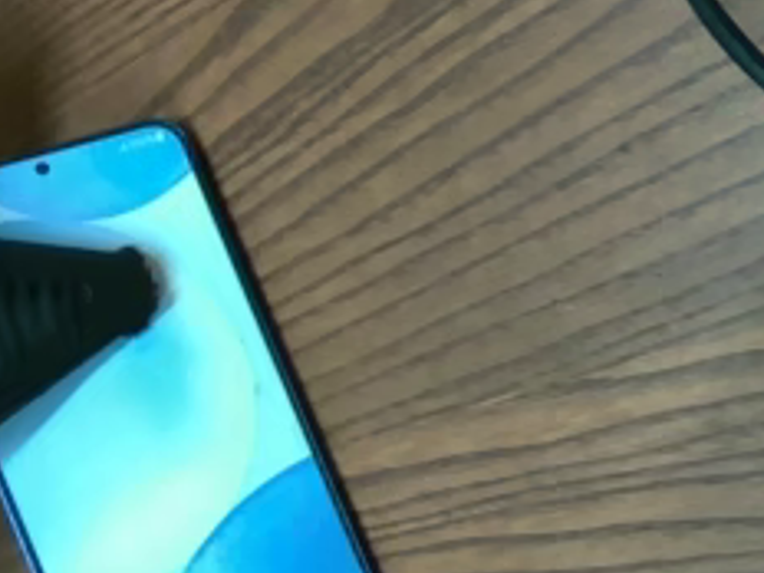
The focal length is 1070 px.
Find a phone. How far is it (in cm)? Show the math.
Position in the image: (172, 492)
Edges: (3, 493), (291, 373)
Apparent span = √((291 - 3)² + (493 - 373)²) = 312 px
True span ≈ 7.9 cm
Distance from the camera = focal length · true span / apparent span = 1070 · 7.9 / 312 = 27.1 cm
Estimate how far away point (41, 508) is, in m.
0.28
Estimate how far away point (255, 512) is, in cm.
28.3
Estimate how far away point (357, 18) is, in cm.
26.3
